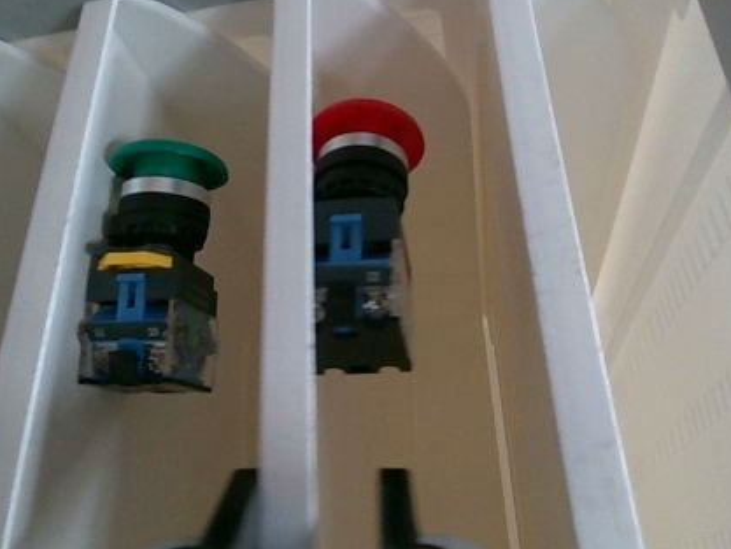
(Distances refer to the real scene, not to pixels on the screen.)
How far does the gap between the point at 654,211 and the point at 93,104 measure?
0.22m

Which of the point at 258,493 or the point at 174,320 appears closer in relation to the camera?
the point at 258,493

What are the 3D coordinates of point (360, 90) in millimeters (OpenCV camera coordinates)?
(-2, -65, 237)

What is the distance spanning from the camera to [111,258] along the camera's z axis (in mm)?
197

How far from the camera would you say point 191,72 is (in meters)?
0.24

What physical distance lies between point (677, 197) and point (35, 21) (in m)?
0.24

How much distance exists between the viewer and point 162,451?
22.1 cm

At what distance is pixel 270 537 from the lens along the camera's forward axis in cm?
14.1

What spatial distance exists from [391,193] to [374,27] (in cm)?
7.4

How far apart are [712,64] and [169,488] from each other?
0.22m

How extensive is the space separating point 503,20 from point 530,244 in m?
0.07

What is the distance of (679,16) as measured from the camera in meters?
0.22

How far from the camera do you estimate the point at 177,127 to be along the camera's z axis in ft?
0.83

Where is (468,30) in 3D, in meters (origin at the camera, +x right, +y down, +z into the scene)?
(0.037, -0.087, 0.238)

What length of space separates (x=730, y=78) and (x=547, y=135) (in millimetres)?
59

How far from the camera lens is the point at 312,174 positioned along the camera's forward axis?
0.18 meters

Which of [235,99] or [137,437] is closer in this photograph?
[137,437]

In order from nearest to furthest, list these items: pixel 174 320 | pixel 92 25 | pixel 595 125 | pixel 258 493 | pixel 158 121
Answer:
1. pixel 258 493
2. pixel 174 320
3. pixel 92 25
4. pixel 158 121
5. pixel 595 125

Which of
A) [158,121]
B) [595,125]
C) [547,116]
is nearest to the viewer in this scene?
[547,116]

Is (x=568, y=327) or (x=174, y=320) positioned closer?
(x=568, y=327)

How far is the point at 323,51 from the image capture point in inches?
8.83

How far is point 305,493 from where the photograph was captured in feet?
0.47

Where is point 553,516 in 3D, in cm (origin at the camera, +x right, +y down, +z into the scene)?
(4.0, 5.2, 14.7)
